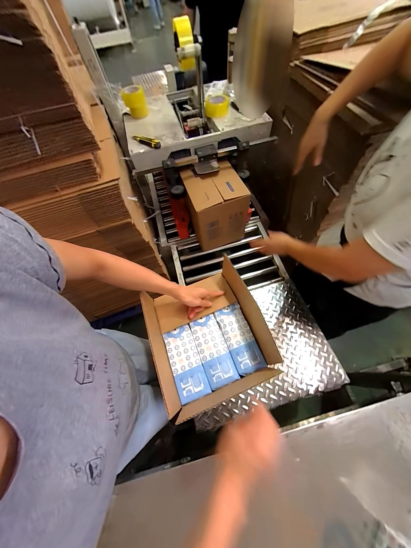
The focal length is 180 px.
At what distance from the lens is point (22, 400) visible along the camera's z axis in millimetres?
162

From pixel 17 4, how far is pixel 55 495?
0.801 m

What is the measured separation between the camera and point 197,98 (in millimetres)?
1245

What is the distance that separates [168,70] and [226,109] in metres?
0.691

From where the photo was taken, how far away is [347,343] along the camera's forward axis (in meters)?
1.673

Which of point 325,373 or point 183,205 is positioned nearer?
point 325,373

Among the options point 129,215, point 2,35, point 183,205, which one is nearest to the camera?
point 2,35

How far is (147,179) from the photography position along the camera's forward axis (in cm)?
165.9

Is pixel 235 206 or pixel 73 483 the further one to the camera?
pixel 235 206

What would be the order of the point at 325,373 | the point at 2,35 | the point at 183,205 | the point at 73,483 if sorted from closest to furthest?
the point at 73,483
the point at 2,35
the point at 325,373
the point at 183,205

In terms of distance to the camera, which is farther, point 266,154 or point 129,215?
point 266,154

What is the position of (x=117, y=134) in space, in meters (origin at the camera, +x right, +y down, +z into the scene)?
(-0.539, -0.850, 1.122)

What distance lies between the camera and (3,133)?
1.591 ft

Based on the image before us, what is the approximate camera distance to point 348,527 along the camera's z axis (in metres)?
0.474

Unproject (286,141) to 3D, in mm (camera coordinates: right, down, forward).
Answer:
(510, -839, 1161)

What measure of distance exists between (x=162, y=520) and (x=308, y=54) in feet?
6.304

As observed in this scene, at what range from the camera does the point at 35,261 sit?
0.771 feet

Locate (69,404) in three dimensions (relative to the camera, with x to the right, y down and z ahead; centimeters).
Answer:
(-15.4, 14.8, 20.9)

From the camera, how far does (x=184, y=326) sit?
61.0 centimetres

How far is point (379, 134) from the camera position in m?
0.626

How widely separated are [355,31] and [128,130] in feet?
4.101

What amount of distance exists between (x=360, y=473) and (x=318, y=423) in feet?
0.888

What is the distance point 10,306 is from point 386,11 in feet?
5.839
